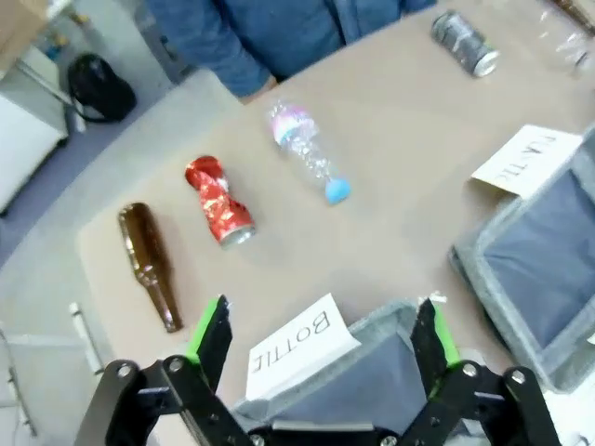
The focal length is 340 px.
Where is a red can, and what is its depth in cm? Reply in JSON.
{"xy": [228, 216], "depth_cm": 41.9}
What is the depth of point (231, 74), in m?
0.525
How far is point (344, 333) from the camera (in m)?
0.318
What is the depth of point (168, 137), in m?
1.700
